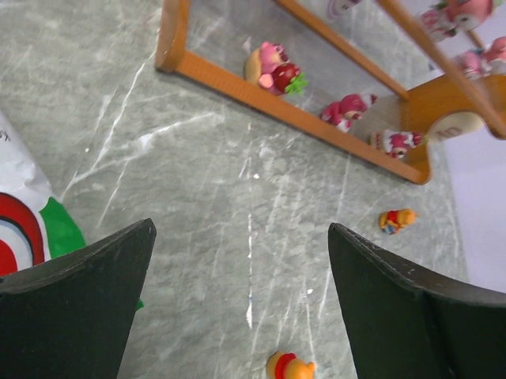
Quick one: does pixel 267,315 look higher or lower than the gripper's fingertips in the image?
Lower.

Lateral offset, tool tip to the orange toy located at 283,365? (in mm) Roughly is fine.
Right 35 millimeters.

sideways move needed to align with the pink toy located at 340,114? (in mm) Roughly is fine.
Right 120 millimeters.

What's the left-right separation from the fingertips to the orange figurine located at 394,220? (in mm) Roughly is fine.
Right 213 millimeters.

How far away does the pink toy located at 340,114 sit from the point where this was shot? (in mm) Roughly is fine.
411 millimeters.

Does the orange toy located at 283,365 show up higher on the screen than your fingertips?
No.

